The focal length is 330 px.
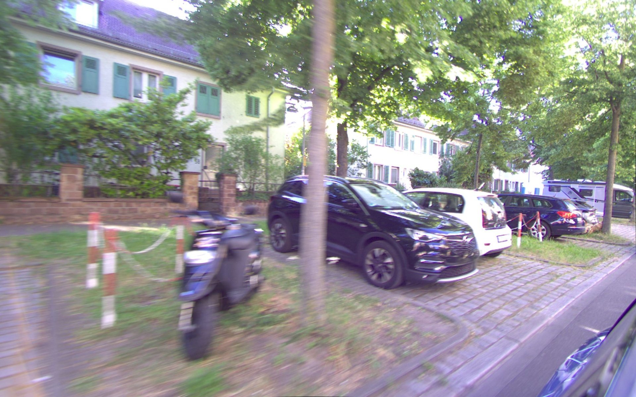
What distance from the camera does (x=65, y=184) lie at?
30.6 ft

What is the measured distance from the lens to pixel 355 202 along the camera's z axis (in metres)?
5.30

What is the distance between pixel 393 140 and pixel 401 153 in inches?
54.8

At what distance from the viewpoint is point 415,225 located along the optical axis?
458cm

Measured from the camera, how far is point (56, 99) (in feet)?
33.1

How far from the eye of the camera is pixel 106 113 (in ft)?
31.5

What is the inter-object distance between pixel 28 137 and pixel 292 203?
7.87 metres

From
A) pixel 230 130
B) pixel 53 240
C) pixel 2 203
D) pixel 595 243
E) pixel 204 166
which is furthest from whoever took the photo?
pixel 204 166

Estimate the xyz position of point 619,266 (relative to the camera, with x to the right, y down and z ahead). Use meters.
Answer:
(6.74, 1.53, 7.24)

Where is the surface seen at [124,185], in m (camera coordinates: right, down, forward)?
(-6.26, -0.29, 10.87)

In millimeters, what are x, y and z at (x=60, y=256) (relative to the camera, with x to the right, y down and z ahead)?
(-4124, 974, 5347)

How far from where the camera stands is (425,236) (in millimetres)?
4514

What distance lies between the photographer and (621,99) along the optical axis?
11.7 metres

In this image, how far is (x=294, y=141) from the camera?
19.8m

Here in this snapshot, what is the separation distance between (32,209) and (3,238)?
120 inches

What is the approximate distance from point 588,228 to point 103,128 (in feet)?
55.5

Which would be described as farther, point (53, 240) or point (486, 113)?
point (486, 113)

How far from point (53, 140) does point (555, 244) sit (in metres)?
14.0

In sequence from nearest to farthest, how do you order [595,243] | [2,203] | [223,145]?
[2,203], [595,243], [223,145]

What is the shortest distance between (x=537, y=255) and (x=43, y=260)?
9734mm

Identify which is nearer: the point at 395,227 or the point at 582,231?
the point at 395,227

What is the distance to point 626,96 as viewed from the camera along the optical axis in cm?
1032
